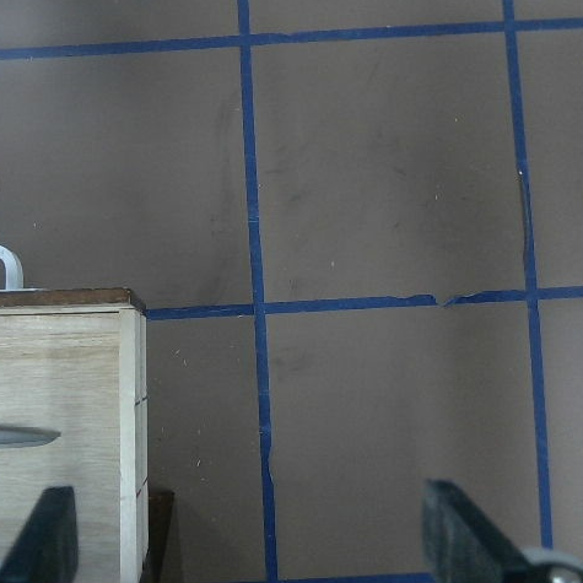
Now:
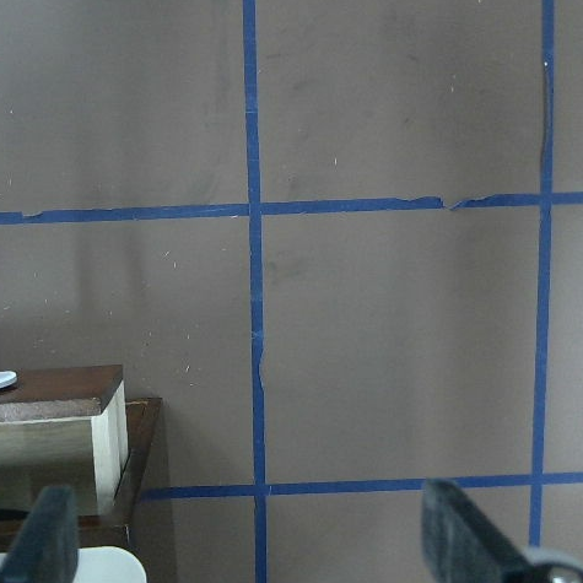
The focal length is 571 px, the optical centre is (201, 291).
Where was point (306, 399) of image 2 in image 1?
[315, 492]
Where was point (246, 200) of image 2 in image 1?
[250, 301]
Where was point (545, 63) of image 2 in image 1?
[520, 172]
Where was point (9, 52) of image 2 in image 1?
[33, 172]
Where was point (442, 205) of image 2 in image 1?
[435, 302]
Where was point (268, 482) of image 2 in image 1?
[280, 578]
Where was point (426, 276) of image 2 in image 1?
[424, 369]
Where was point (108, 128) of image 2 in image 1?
[123, 237]
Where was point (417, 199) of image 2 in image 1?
[411, 297]
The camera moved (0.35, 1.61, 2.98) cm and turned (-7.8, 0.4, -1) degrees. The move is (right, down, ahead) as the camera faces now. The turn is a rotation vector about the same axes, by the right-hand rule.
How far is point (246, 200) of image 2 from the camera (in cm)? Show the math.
In image 1: (250, 301)
Lens distortion: small
With the camera's turn undone = (250, 301) rotated by (7.8, -0.4, 1) degrees = (247, 224)
Disparity in y = 224 - 200 = 24 px
Pixels from centre = 224 - 291 = -67 px
Depth = (focal length × move down - pixels from centre × move ahead) / disparity = (571 × 1.61 - (-67) × 2.98) / 24 = (919.31 - (-199.66)) / 24 = 1118.97 / 24 = 46.6 cm
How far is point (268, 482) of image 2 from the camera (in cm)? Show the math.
In image 1: (280, 578)
Lens distortion: small
With the camera's turn undone = (280, 578) rotated by (7.8, -0.4, 1) degrees = (268, 487)
Disparity in y = 487 - 482 = 5 px, too small to triangulate
Depth by eye ≈ 48.7 cm
